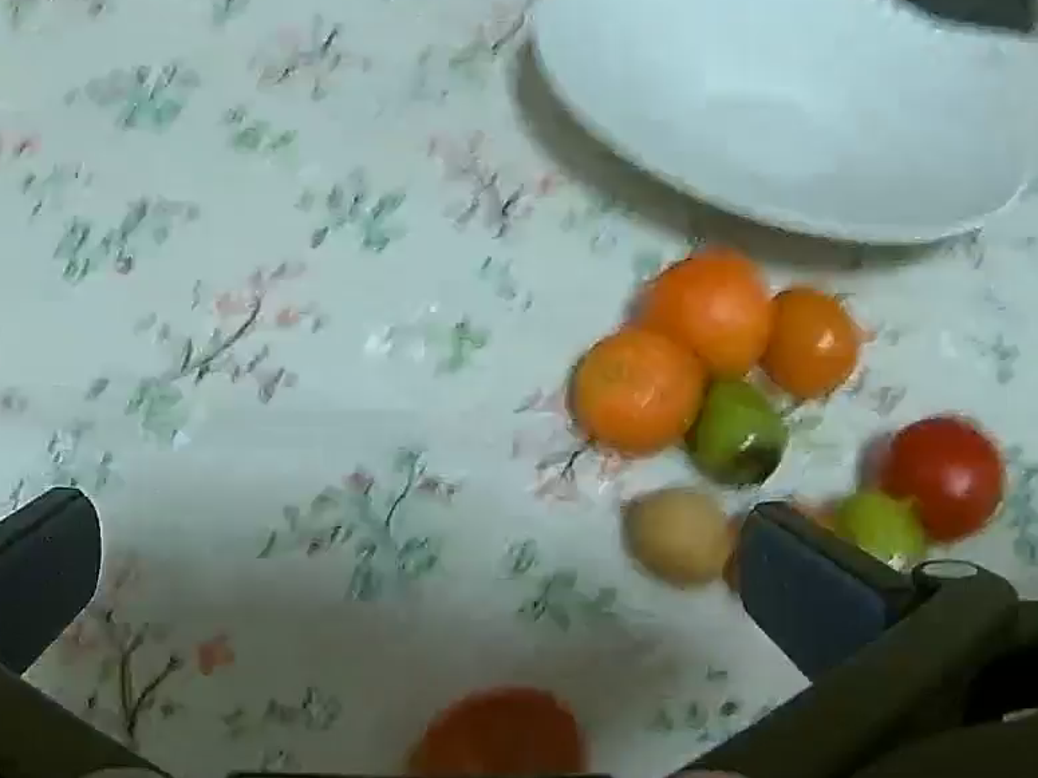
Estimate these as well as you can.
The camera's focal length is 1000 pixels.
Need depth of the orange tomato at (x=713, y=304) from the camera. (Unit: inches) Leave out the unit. 10.2
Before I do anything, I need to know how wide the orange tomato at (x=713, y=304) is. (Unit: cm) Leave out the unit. 3.4
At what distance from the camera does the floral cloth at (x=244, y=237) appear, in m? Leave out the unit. 0.342
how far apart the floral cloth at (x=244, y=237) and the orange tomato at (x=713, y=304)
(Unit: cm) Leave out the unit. 16.3
